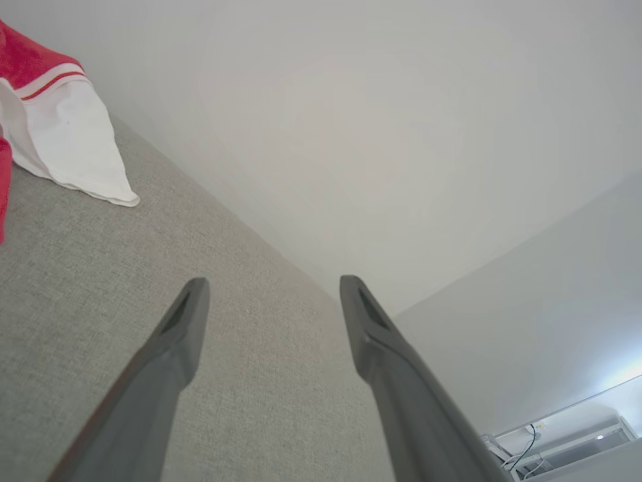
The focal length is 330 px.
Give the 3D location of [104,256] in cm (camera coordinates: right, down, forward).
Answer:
(-14.6, 1.0, 20.6)

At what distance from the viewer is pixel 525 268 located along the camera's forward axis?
81.6cm

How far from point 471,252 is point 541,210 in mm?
153

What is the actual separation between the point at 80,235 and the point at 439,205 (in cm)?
61.5

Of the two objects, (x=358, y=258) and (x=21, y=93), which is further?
(x=358, y=258)

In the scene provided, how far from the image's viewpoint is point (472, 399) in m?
1.17

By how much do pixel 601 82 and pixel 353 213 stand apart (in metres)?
0.45

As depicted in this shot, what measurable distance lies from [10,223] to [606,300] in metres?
1.20

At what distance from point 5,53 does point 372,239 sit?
61.8 centimetres

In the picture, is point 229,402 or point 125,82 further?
point 125,82

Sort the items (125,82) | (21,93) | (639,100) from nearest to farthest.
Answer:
1. (21,93)
2. (125,82)
3. (639,100)

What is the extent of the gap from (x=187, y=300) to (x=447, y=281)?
0.80 m

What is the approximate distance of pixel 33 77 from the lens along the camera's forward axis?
0.712 feet

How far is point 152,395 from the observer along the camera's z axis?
0.06 m

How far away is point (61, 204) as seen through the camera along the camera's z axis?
0.20 metres

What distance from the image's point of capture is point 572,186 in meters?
0.68

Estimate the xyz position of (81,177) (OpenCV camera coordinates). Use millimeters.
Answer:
(-178, -48, 223)

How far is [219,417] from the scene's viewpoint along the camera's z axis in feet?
0.69

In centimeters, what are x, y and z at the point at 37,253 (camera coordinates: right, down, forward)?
(-16.5, 0.8, 17.1)

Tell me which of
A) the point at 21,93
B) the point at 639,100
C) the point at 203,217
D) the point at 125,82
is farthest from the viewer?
the point at 639,100

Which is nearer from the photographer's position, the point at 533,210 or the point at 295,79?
the point at 295,79

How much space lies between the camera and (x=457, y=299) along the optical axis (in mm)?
858

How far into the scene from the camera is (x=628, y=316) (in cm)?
97.4
